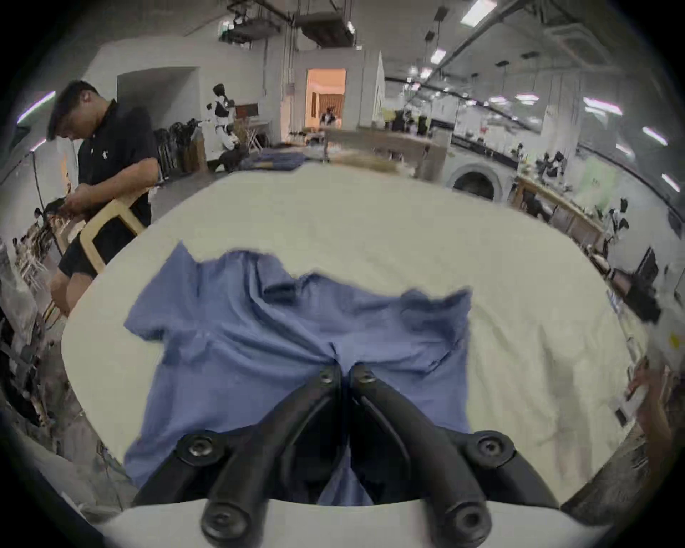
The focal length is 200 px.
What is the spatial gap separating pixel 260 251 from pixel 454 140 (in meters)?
1.36

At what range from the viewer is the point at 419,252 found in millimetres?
382

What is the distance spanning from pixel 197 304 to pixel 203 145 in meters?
4.82

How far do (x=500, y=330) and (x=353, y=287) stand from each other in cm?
24.9

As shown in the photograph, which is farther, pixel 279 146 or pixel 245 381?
pixel 279 146

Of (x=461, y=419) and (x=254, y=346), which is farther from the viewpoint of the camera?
(x=254, y=346)

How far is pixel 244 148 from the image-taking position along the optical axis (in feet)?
8.92

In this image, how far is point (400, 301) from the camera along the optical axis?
0.884 feet

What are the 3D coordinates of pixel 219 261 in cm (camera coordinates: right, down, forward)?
(-19.9, -2.1, 29.0)

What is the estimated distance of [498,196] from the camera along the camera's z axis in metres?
1.15

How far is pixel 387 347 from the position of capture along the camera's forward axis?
196 millimetres

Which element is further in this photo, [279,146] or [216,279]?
[279,146]

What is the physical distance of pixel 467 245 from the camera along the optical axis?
431mm

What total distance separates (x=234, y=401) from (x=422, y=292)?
28.6 cm

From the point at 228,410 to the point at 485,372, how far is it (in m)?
0.29

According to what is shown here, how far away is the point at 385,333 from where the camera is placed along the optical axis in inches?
9.31

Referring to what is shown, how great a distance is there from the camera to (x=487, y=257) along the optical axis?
403mm

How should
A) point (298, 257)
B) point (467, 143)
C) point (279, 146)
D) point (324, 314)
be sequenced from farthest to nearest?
point (279, 146) > point (467, 143) > point (298, 257) > point (324, 314)

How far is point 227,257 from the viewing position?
29.6cm

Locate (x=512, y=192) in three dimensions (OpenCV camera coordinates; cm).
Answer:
(128.3, -61.9, 110.4)

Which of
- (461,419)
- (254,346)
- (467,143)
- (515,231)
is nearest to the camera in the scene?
(461,419)

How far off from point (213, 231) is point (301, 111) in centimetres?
631.7

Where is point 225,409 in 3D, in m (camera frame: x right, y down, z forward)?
(-0.105, 0.122, 0.137)
